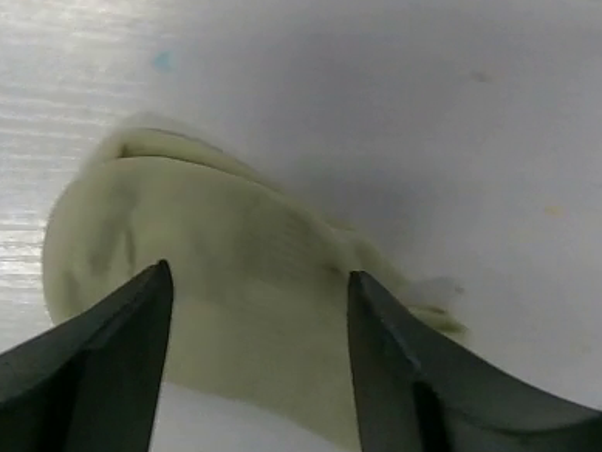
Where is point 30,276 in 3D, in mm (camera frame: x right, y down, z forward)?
(-87, 16, 191)

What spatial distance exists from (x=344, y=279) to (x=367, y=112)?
2.22 inches

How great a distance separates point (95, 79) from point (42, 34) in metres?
0.019

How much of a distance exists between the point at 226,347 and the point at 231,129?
75mm

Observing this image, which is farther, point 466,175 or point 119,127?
point 466,175

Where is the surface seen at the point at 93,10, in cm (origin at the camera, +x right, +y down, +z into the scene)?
(-6.0, -6.3, 17.2)

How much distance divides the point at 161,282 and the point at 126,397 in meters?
0.033

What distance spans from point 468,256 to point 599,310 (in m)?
0.060

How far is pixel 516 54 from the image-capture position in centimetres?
19.6

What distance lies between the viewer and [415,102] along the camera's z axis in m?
0.196

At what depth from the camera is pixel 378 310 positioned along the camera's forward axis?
0.372ft

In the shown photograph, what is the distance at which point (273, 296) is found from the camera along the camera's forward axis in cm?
20.7

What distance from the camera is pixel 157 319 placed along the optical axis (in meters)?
0.130

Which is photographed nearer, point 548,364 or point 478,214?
point 478,214

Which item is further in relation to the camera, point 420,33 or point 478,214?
point 478,214

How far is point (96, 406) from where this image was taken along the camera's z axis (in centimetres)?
9.0

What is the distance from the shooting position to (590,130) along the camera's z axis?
0.684ft

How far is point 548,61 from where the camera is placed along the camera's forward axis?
7.83 inches

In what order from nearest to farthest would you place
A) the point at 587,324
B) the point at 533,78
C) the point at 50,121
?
1. the point at 50,121
2. the point at 533,78
3. the point at 587,324

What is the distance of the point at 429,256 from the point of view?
0.212 m

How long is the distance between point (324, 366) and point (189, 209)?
75 millimetres

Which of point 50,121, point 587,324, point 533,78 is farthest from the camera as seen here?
point 587,324

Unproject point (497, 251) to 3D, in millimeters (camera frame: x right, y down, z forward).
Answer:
(69, 9, 216)
